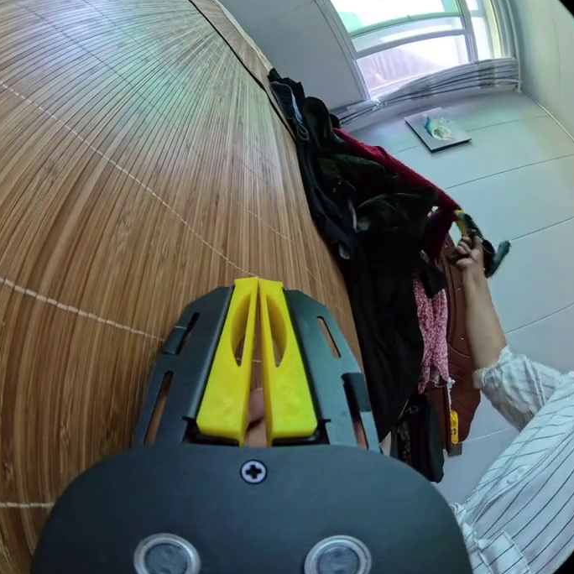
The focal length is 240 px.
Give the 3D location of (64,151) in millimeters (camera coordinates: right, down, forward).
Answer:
(-86, -55, 57)

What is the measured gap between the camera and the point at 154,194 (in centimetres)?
10.4

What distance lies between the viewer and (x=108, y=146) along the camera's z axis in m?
0.08

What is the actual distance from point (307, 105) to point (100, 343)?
744mm

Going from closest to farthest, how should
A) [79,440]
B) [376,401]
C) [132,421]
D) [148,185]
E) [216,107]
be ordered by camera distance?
[79,440] < [132,421] < [148,185] < [216,107] < [376,401]

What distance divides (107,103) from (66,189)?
0.07 meters

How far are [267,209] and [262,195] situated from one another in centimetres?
1.7

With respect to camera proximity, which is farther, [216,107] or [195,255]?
[216,107]

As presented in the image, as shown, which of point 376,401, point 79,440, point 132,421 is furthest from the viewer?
point 376,401

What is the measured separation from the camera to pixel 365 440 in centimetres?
6.2

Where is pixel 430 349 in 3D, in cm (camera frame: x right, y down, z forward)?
(49.8, 20.9, 72.8)

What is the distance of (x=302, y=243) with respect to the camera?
32.9cm

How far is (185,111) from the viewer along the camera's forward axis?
0.485 feet

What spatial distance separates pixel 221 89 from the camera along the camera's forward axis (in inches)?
9.23

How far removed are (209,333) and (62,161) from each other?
3.63 inches

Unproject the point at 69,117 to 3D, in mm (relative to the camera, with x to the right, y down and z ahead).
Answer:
(-91, -76, 57)

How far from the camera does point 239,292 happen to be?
11.1 cm

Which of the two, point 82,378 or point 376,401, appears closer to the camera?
point 82,378

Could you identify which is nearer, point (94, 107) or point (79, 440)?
point (79, 440)

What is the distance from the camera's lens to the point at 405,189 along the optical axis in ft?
2.07

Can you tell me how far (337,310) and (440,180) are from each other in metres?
1.81

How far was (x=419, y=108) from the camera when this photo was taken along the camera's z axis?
1.75 meters

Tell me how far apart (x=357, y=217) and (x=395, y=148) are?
1.75 metres
